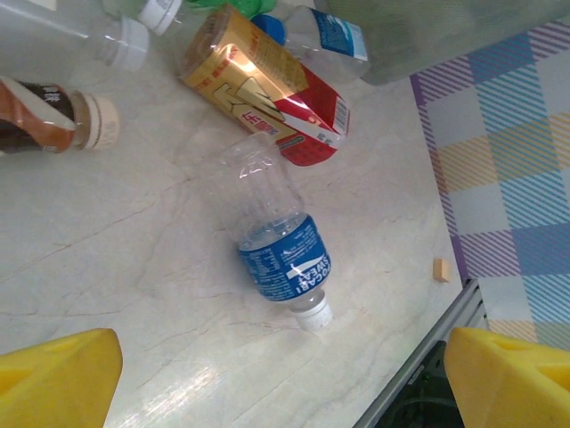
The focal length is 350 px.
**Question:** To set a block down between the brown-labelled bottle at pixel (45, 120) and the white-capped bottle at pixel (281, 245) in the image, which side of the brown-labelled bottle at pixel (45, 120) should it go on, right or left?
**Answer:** right

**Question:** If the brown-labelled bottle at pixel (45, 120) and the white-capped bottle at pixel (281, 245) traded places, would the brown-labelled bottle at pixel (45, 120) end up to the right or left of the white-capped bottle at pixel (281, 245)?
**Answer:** right

